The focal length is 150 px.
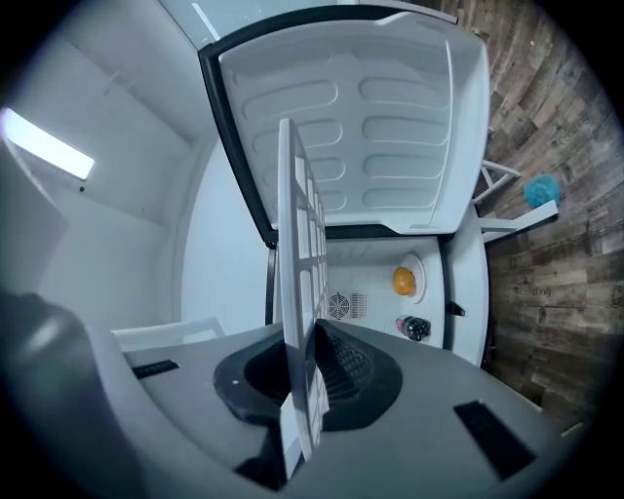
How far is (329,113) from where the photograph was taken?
16.3cm

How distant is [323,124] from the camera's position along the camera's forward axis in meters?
0.17

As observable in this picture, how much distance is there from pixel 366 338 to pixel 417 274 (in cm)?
40.0

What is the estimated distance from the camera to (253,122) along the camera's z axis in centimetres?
17.4

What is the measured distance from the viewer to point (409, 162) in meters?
0.19

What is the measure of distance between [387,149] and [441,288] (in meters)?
0.33

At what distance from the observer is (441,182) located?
0.20 meters

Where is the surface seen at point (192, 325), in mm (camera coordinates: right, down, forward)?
(-755, 488, 715)

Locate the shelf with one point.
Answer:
[297, 293]

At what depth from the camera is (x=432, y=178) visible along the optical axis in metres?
0.20

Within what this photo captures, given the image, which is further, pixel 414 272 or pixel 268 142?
pixel 414 272

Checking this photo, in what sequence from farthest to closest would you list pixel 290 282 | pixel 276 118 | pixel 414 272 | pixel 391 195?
pixel 414 272
pixel 391 195
pixel 276 118
pixel 290 282

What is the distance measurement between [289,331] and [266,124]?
259mm

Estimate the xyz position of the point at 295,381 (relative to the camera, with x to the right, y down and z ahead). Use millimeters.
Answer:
(-10, 81, 70)

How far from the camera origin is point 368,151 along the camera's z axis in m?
0.20

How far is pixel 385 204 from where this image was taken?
254 mm

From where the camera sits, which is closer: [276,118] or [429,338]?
[276,118]

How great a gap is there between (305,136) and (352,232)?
19.4 centimetres
